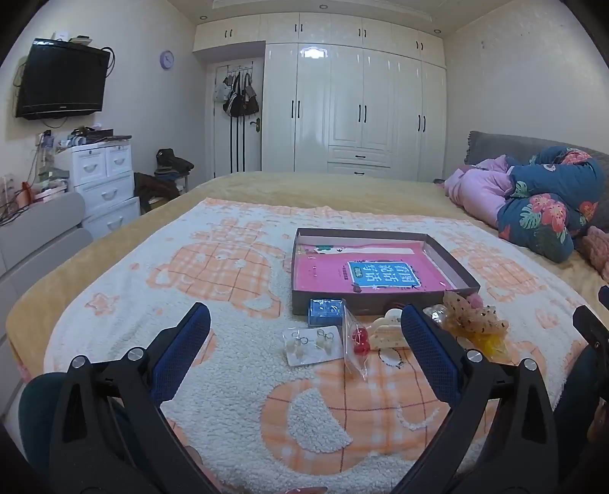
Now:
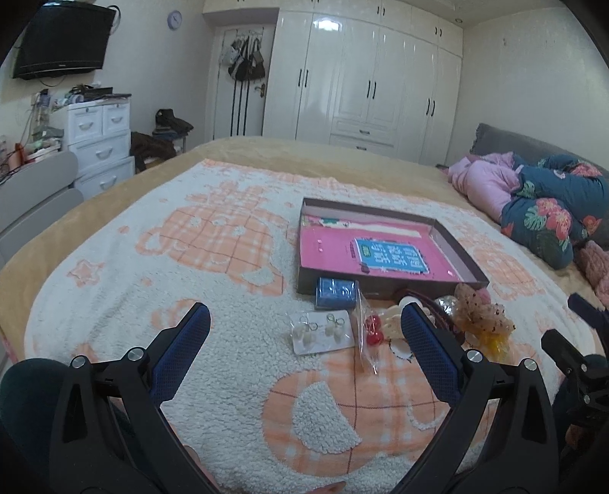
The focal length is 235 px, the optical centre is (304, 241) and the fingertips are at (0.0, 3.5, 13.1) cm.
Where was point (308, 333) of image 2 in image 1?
[300, 347]
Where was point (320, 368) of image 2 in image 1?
[312, 377]
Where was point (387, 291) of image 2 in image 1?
[377, 306]
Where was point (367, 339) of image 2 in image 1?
[354, 350]
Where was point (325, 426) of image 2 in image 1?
[317, 428]
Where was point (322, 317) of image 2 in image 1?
[313, 332]
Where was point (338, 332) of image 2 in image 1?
[329, 345]
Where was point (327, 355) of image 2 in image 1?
[319, 366]
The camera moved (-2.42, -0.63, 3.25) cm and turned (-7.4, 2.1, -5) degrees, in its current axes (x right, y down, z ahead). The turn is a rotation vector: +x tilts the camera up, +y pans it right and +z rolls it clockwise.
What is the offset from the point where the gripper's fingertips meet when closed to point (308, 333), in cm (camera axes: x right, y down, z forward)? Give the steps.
Match in image 1: (300, 347)
Lens distortion: small
Without the rotation = (300, 347) rotated by (7.4, -2.1, 5) degrees = (284, 311)
Shift in x = 284 - 308 = -24 px
Pixels from centre = 284 - 304 = -20 px
Depth = (focal length × move right - pixels from centre × move ahead) / shift = (235 × (-2.42) - (-20) × 3.25) / (-24) = (-568.7 - (-65)) / (-24) = -503.7 / (-24) = 21.0 cm
Right of the camera ≈ 0.4 cm
Down from the camera ≈ 8.6 cm
From the fingertips = (right, down, depth) - fingertips = (0.4, 8.6, 21.0) - (0.0, 3.5, 13.1) = (0.4, 5.1, 7.9) cm
Would the fingertips close on that exact spot? no
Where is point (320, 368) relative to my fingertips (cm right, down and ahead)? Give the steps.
Match in image 1: (312, 377)
Lens distortion: too large to triangulate
Depth ≈ 18.7 cm
Right of the camera ≈ 1.4 cm
Down from the camera ≈ 11.3 cm
From the fingertips = (right, down, depth) - fingertips = (1.4, 11.3, 18.7) - (0.0, 3.5, 13.1) = (1.4, 7.8, 5.6) cm
Would the fingertips close on that exact spot? no
